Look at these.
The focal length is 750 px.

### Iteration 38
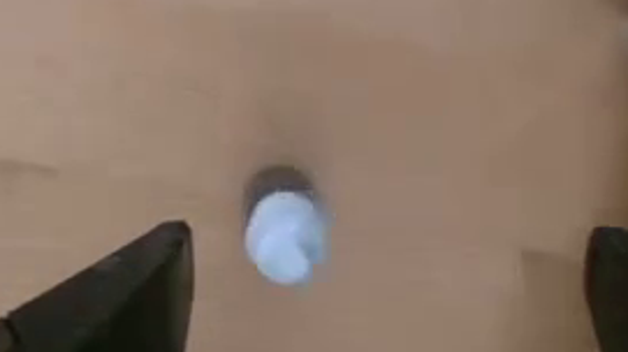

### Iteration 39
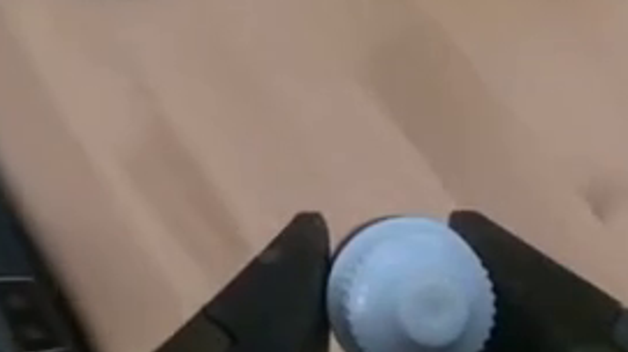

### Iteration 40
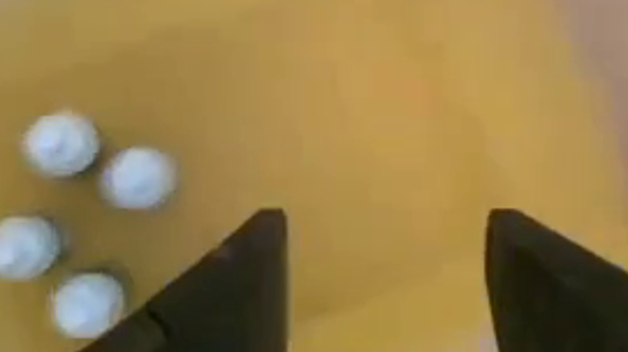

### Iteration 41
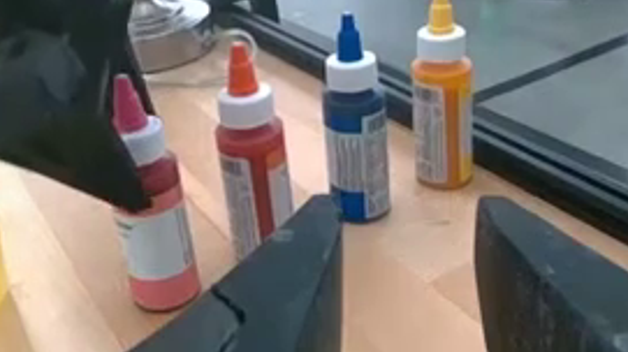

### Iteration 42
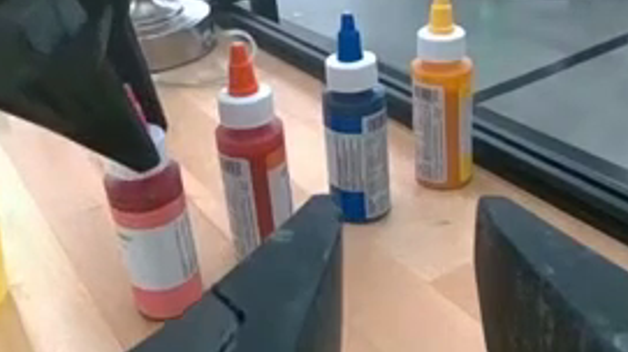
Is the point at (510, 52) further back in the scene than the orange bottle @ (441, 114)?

yes

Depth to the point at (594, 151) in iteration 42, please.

245.6 cm

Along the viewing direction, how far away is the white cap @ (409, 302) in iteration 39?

7.8 cm

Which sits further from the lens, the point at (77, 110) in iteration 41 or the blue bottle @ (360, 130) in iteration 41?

the blue bottle @ (360, 130) in iteration 41

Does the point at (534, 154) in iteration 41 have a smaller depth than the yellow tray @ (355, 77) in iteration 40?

no

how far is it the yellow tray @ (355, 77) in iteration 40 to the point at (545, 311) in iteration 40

18.2 cm

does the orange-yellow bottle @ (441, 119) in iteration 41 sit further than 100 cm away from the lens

no

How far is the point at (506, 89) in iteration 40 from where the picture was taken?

26.9 cm

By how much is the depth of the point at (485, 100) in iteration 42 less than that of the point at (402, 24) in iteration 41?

76.1 cm

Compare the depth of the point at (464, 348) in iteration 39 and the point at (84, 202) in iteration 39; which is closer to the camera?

the point at (464, 348) in iteration 39

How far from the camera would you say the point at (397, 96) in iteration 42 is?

54.0 cm

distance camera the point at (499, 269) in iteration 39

8.7 cm

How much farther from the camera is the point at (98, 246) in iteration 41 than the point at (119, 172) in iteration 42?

9.7 cm

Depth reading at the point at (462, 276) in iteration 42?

38.7 cm

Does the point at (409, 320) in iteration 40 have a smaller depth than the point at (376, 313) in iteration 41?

yes

